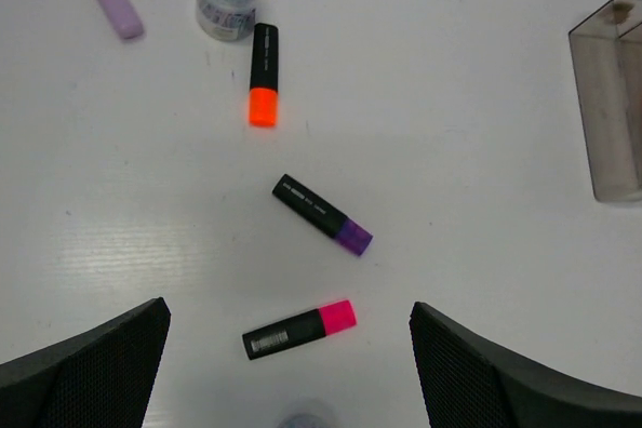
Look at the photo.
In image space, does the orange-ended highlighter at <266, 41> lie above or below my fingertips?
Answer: above
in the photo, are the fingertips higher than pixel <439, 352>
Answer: yes
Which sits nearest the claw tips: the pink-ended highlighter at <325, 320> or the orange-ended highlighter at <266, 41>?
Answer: the pink-ended highlighter
